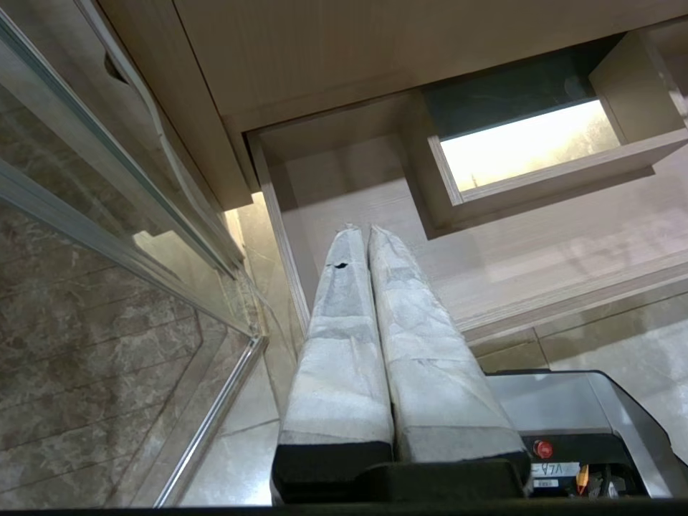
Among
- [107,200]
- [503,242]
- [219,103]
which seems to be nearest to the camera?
[107,200]

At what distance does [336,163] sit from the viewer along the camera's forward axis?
32.68 inches

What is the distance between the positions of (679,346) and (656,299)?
10.9 centimetres

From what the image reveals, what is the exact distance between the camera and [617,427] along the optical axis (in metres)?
0.734

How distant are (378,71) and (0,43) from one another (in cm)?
43.1

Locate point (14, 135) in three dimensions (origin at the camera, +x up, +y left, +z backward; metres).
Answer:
(0.070, 0.188, -0.258)

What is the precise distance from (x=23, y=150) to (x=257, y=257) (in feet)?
2.577

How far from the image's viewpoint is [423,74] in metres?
0.656

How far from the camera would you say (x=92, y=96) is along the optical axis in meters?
0.393

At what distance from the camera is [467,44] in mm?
618

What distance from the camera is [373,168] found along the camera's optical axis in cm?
83.3

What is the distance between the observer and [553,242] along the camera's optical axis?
81.6cm

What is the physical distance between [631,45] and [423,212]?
0.445m

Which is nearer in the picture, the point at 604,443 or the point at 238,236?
the point at 604,443

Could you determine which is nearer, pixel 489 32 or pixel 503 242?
pixel 489 32

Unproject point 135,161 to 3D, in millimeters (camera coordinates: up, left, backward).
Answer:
(99, 217, -473)

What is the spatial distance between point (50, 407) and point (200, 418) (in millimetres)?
311

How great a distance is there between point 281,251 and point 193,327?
41.9 cm

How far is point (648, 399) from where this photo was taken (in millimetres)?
1001

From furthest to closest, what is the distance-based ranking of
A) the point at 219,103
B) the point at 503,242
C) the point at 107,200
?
the point at 503,242 → the point at 219,103 → the point at 107,200

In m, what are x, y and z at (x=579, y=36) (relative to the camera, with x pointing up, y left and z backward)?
(0.321, -0.340, -0.690)

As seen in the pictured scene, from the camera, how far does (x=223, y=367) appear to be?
3.125 feet
